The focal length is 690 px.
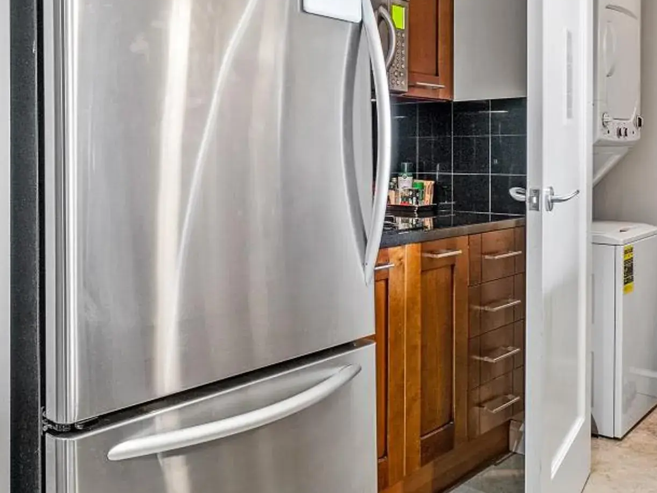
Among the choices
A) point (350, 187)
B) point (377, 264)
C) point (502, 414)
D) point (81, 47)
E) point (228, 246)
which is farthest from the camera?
point (502, 414)

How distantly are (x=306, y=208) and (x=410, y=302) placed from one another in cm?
86

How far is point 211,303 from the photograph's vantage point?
51.0 inches

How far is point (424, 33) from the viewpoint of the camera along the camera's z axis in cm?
290

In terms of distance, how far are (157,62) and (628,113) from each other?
275cm

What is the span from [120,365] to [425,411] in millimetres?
1498

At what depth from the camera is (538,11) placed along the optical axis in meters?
1.98

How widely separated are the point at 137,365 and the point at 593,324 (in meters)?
2.48

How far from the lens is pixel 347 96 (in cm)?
162

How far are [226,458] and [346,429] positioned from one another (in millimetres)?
398

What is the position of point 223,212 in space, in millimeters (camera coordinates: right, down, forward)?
(-202, -65, 1302)

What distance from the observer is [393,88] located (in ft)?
8.70

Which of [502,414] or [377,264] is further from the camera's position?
[502,414]

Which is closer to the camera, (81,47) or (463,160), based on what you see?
(81,47)

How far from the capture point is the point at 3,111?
1045 mm

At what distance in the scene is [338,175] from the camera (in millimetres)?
1606

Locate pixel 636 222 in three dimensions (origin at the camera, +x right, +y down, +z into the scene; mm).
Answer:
(1397, -146, 3804)

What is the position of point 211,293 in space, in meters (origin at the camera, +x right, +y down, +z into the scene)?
(-0.22, 0.09, 1.29)

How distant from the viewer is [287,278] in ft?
4.84

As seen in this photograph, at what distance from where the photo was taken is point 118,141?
3.60 feet

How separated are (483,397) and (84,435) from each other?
1.95 metres

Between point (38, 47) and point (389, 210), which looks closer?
point (38, 47)

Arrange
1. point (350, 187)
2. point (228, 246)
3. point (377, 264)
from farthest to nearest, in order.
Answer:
point (377, 264) → point (350, 187) → point (228, 246)
